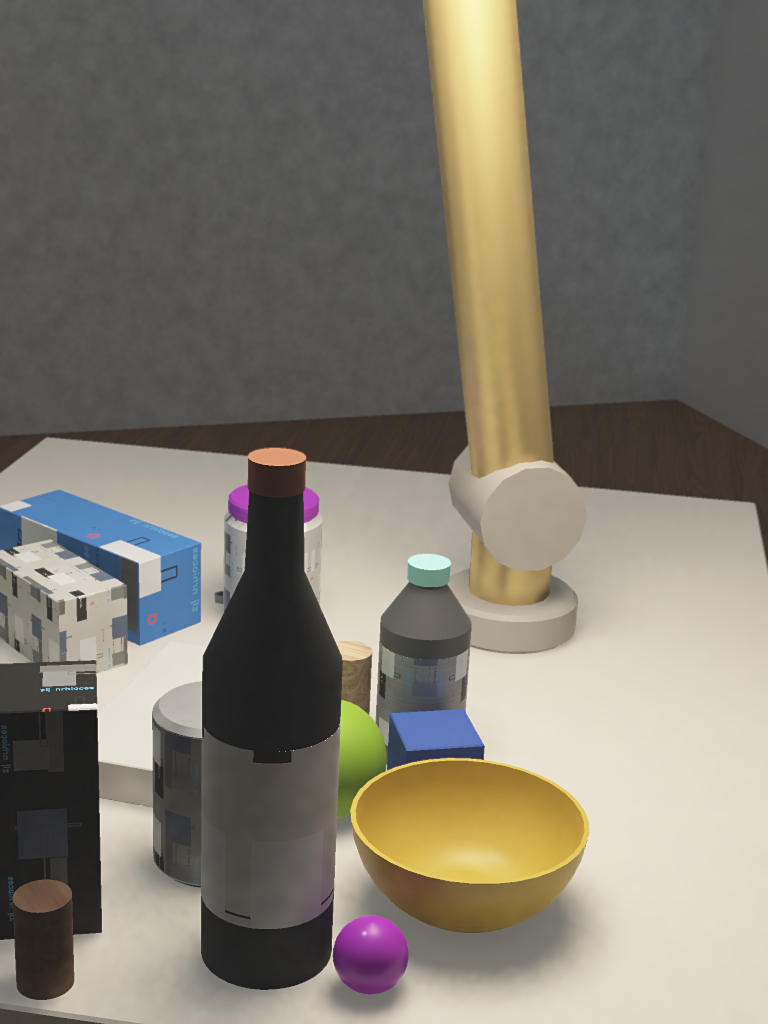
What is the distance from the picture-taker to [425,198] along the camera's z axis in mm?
4662

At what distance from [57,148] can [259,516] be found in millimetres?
3704

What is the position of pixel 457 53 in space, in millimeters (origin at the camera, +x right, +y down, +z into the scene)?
(54, -340, 1147)

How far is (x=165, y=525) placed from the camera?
5.095 ft

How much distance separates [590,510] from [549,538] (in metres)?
0.385

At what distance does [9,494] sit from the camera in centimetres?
161.9

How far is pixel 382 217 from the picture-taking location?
15.214ft

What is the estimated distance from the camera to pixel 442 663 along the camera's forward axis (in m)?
1.078

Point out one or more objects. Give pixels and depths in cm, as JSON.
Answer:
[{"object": "bottle", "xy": [423, 645], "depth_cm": 107.1}, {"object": "cylinder", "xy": [43, 939], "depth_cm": 83.6}]

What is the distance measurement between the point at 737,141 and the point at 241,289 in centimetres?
158.4

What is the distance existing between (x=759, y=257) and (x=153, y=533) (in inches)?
144.92

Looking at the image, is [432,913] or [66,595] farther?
[66,595]

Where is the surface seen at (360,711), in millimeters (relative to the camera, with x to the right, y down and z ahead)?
(-16, 133, 1034)

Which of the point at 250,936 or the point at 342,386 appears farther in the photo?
the point at 342,386

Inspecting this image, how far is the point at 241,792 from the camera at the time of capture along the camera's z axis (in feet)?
2.710

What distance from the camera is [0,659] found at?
124.8 cm

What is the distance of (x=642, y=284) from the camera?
196.89 inches

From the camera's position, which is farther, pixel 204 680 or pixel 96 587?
pixel 96 587
